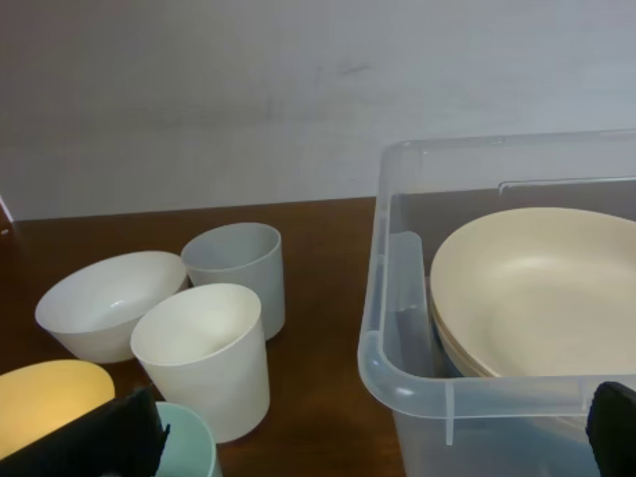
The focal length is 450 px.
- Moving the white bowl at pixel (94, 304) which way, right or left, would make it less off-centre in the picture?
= right
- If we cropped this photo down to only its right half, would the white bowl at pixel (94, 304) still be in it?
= no
